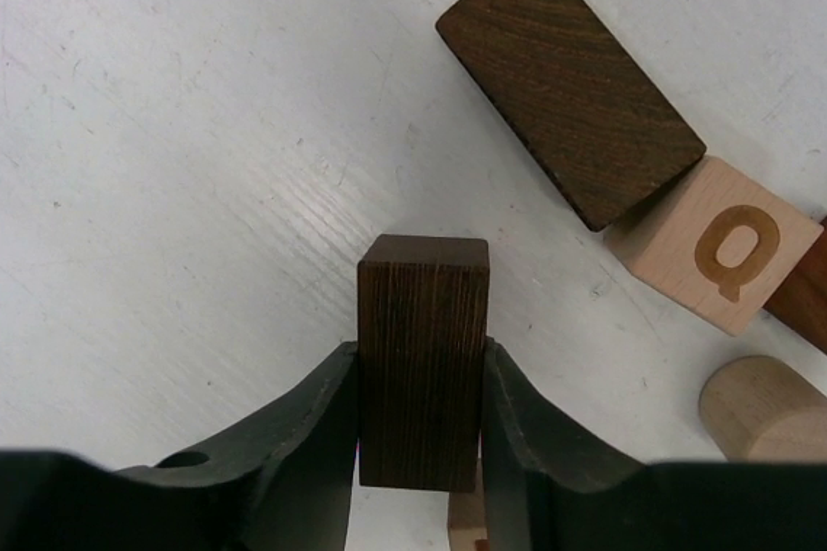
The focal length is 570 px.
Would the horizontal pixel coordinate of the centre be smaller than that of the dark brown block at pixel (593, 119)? yes
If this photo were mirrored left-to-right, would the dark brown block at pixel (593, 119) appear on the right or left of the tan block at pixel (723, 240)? right
